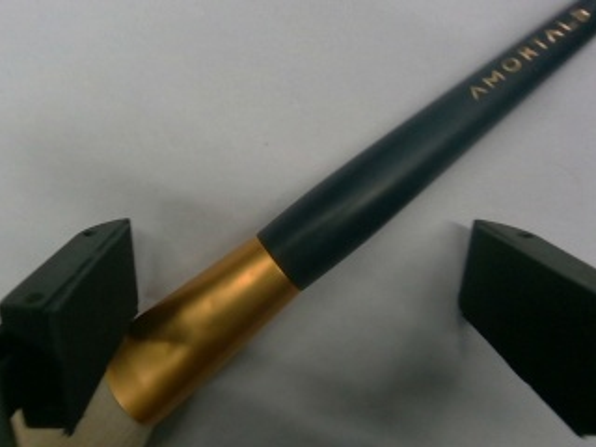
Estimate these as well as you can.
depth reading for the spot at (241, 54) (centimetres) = 10.2
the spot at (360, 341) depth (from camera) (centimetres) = 10.4
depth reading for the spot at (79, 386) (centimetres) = 6.0
